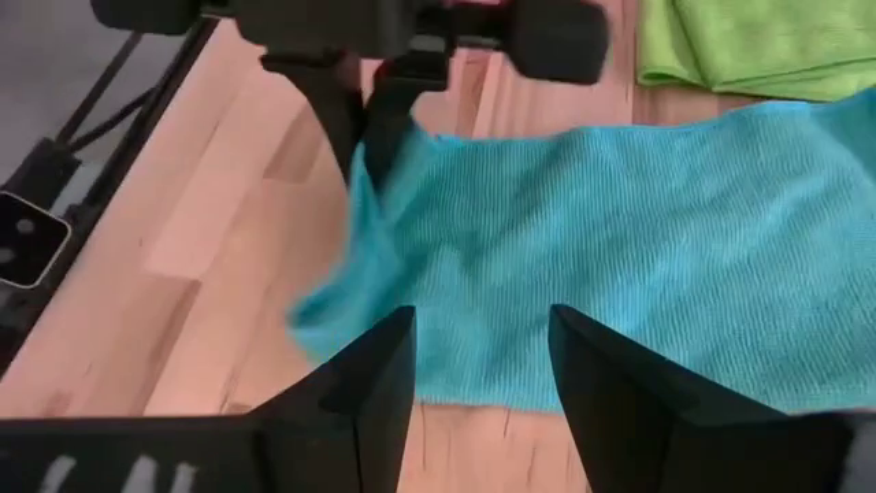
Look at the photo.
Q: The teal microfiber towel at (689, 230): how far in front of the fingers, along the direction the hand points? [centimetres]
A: 10 centimetres
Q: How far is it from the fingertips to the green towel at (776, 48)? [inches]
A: 10 inches
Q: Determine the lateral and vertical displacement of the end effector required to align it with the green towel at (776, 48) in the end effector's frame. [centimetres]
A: right 17 centimetres, up 7 centimetres
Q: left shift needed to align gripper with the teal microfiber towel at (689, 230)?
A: no
